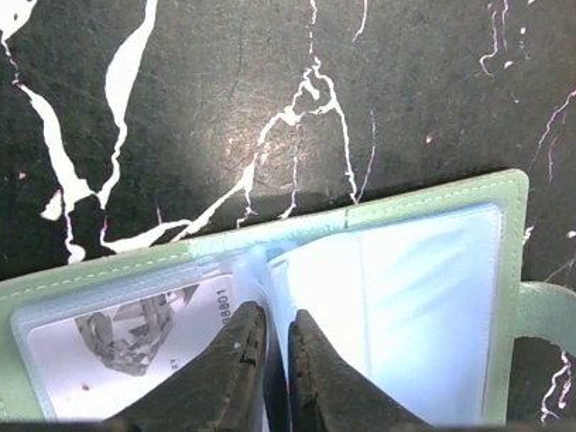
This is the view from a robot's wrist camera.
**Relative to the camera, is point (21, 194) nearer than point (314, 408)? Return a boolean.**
False

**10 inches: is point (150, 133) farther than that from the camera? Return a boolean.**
False

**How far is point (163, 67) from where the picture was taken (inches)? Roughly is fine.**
About 6 inches

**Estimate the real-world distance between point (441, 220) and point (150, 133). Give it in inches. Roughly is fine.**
About 3 inches

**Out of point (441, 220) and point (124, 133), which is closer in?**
Point (124, 133)

